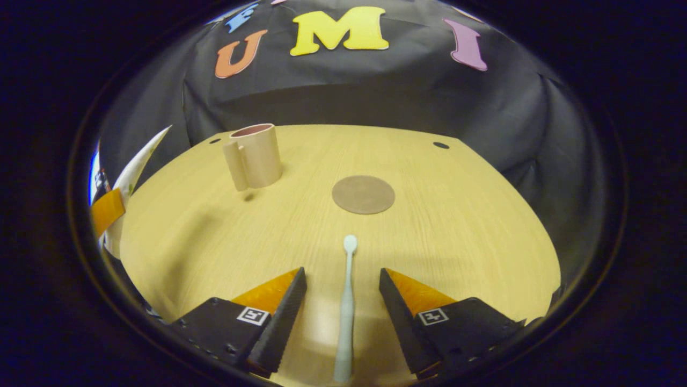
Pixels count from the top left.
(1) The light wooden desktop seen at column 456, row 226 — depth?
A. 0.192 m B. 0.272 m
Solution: A.
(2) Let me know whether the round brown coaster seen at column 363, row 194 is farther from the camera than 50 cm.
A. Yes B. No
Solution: B.
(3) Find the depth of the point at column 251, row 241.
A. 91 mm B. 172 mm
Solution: B.
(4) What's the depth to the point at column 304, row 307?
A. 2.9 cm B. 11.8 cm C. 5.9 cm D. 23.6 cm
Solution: B.
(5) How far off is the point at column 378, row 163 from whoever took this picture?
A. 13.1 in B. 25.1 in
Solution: A.
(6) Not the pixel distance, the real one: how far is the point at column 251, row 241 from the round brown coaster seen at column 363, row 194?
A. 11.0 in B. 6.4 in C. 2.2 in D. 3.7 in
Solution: B.
